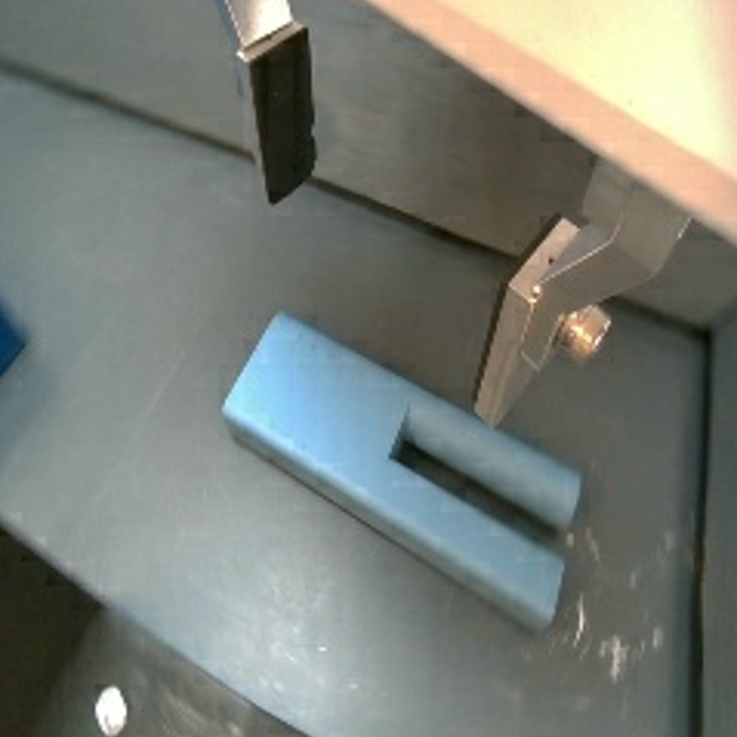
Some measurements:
Give me the range from the camera to pixel (158, 664). No need to be exact. Tell me briefly.
=> Roughly 7 inches from the viewpoint.
Is pixel (612, 100) at a shallower depth than pixel (72, 251)?
=> yes
Check whether the distance from the camera to pixel (716, 436) is below 5 inches.
=> no
depth from camera for pixel (519, 689)
No need to be exact. Tell me briefly.
=> Around 7 inches.
Is pixel (593, 599) in excess of 4.2 inches from the lens?
=> yes
Depth reading at pixel (300, 66)? No need to be exact. Answer in a sentence.
=> It's 5 inches away.
Calculate the distance from pixel (716, 436) to pixel (72, 251). No need to be exact. Tell me briefly.
=> Around 14 inches.
